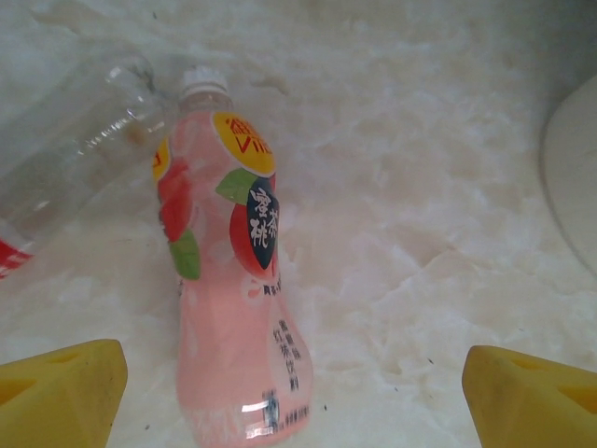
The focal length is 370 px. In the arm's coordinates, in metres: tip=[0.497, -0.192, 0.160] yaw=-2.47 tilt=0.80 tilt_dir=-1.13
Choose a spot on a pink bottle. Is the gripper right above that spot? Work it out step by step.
Pink bottle: at (234, 309)
Going straight down, the gripper lands at: (256, 355)
Offset right in the picture ≈ -0.011 m
Offset up in the picture ≈ 0.020 m
Picture right, in the arm's axes = (cos(yaw), sin(yaw)) = (cos(-2.47), sin(-2.47)) = (-0.783, -0.622)
Picture up, in the arm's axes = (-sin(yaw), cos(yaw)) = (0.622, -0.783)
Move = offset right × picture right + offset up × picture up = -0.011 × (-0.783, -0.622) + 0.020 × (0.622, -0.783) = (0.021, -0.009) m
Target = tip + move = (0.497, -0.192) + (0.021, -0.009) = (0.518, -0.201) m
Distance to move = √(0.021² + (-0.009)²) = 0.023 m
Lined up (within 0.02 m)? 0.023 ≥ 0.02, so no
